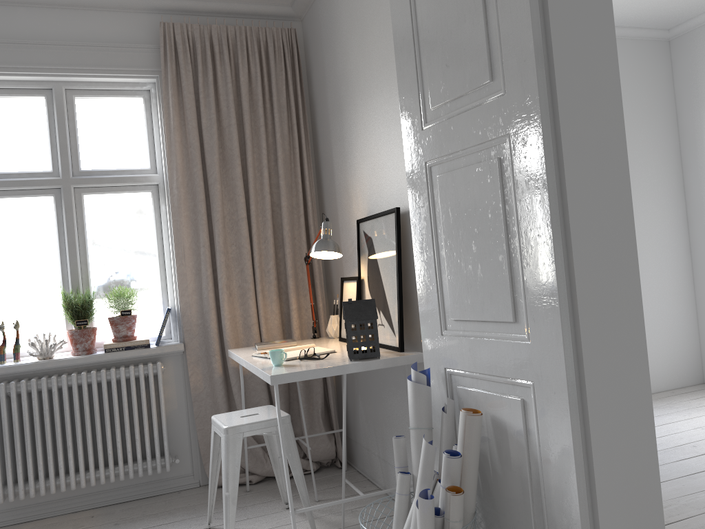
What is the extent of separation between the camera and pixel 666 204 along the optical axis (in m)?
4.78

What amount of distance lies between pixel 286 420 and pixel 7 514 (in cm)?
168

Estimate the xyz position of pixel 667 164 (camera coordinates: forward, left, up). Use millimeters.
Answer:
(4797, -2475, 770)

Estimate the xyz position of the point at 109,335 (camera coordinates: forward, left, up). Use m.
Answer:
(3.49, 1.39, -0.42)

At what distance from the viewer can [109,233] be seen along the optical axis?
11.5 feet

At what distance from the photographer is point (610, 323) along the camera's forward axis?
169cm

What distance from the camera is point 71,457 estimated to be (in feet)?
10.4

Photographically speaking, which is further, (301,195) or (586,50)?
(301,195)

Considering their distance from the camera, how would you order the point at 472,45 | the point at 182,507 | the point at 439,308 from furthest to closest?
the point at 182,507
the point at 439,308
the point at 472,45

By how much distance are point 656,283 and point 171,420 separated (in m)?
3.67

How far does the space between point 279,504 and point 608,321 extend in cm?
205

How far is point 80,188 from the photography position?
3448 millimetres

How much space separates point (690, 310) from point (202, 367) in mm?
3765

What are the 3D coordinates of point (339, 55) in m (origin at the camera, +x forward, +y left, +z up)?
(3.24, 0.07, 1.10)

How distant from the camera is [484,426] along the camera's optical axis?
1957mm

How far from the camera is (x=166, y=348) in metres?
3.38

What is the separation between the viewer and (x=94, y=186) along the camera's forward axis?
345 centimetres

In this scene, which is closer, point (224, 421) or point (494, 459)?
point (494, 459)

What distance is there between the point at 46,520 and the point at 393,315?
214 centimetres

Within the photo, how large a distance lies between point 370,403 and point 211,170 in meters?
1.57

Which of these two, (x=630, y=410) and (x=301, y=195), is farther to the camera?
(x=301, y=195)

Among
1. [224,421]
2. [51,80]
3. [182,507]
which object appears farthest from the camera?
[51,80]

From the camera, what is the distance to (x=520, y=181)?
1.74 meters
